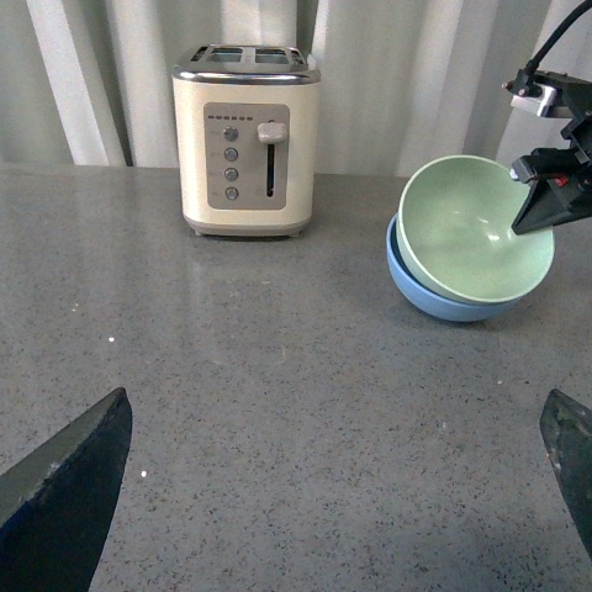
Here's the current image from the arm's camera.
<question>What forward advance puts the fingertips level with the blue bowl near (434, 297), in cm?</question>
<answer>29.3 cm.</answer>
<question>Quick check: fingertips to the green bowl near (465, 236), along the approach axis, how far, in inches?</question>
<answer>14.7 in.</answer>
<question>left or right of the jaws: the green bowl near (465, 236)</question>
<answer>Right.</answer>
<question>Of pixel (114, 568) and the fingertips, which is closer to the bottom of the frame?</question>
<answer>Pixel (114, 568).</answer>
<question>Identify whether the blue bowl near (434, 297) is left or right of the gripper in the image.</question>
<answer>Right.</answer>
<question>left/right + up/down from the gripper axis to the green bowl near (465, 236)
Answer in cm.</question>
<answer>Right 16.8 cm / down 11.5 cm.</answer>
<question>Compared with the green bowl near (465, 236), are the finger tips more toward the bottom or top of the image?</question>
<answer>Bottom.</answer>
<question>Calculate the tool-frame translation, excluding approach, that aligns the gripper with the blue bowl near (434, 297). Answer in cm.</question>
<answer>Right 12.0 cm / down 13.9 cm.</answer>
